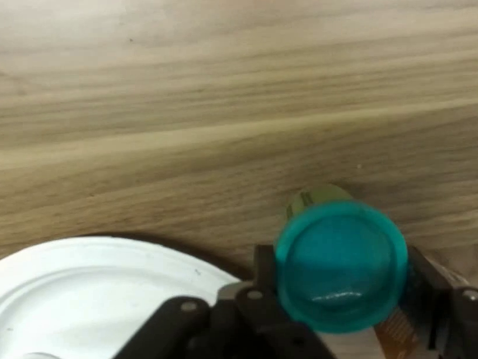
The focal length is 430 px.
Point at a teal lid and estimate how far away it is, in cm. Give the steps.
Location: (341, 293)
Opposite edges: (339, 199), (343, 333)
Size in pixels = √((343 - 339)² + (333 - 199)²) = 134 px
Actual size ≈ 5.1 cm
Depth = focal length · actual size / size in pixels = 430 · 5.1 / 134 = 16.4 cm
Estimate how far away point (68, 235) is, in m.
0.236
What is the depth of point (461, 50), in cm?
20.1
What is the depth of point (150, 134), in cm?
21.6
